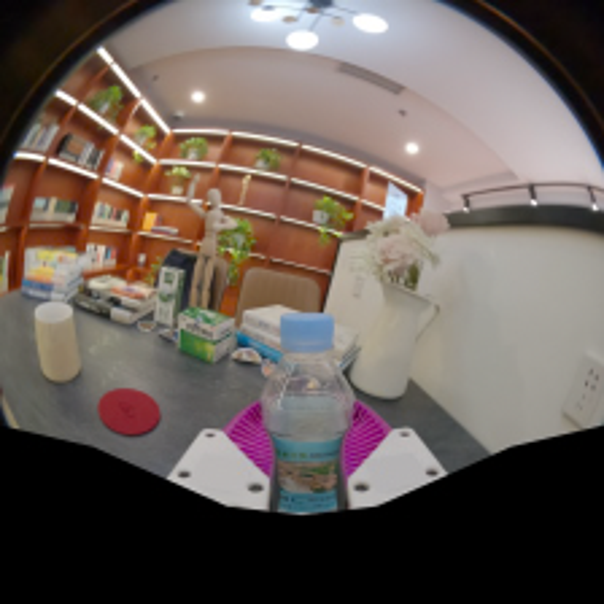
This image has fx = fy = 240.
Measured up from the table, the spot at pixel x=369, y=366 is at 5.2 cm.
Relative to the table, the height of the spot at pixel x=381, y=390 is 1.8 cm.
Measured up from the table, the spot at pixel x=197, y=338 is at 3.9 cm.
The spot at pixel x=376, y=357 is 7.3 cm above the table.
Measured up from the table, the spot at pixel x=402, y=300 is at 18.4 cm.
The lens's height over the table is 21.0 cm.
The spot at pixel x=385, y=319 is 14.3 cm above the table.
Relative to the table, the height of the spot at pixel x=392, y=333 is 12.3 cm.
